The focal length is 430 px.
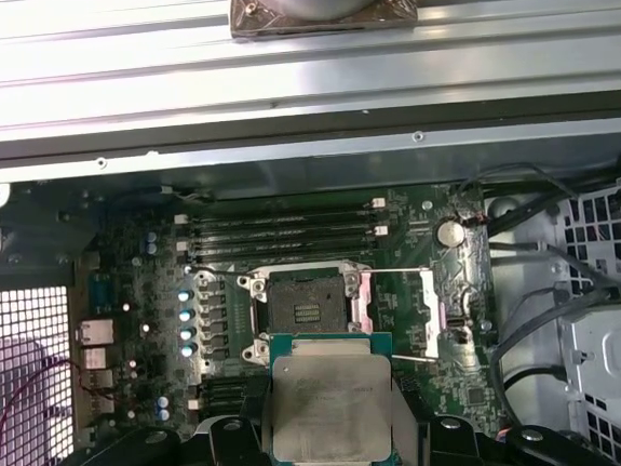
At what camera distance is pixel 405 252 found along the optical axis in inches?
12.95

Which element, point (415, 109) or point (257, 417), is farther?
point (415, 109)

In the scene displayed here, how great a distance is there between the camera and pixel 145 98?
0.365 m

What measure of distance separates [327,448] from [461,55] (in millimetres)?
332

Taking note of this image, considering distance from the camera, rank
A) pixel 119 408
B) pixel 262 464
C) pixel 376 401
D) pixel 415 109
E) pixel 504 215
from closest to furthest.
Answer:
pixel 262 464 → pixel 376 401 → pixel 415 109 → pixel 119 408 → pixel 504 215

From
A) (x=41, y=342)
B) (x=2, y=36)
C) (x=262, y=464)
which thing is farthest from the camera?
(x=2, y=36)

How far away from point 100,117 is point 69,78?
0.045m

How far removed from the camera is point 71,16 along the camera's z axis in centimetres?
36.8

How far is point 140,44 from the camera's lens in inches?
14.55

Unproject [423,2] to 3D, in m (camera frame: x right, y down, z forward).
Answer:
(0.098, -0.200, 0.368)

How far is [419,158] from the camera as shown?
0.827 ft

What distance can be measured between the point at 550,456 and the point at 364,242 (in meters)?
0.233

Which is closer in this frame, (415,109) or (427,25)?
(415,109)

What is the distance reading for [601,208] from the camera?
29.0 centimetres

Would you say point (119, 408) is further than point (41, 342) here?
Yes

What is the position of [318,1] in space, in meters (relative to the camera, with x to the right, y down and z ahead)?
(0.006, -0.184, 0.336)

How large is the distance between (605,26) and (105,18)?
1.418 feet

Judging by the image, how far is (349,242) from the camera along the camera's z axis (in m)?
0.328

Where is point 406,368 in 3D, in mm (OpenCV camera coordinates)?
(72, 101, 323)

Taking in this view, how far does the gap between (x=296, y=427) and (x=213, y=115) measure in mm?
280

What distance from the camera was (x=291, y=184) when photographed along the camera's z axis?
0.299 m

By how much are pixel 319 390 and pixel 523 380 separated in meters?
0.248

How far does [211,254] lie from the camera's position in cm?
32.8
